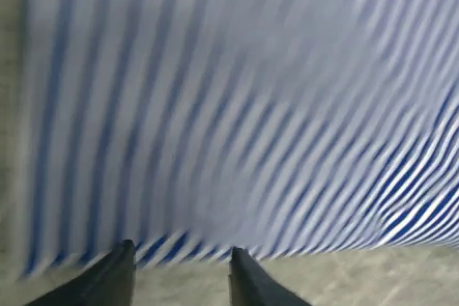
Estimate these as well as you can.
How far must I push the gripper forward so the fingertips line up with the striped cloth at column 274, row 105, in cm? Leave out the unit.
7.0
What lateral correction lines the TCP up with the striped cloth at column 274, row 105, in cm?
right: 3.9
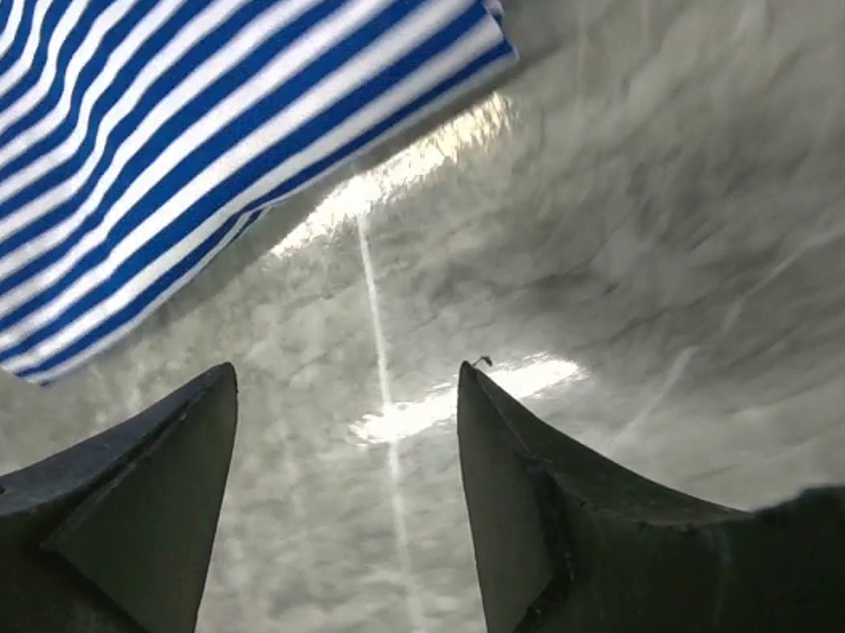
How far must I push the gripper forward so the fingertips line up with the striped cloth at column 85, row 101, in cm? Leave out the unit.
6.9
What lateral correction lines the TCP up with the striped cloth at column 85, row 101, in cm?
left: 7.2
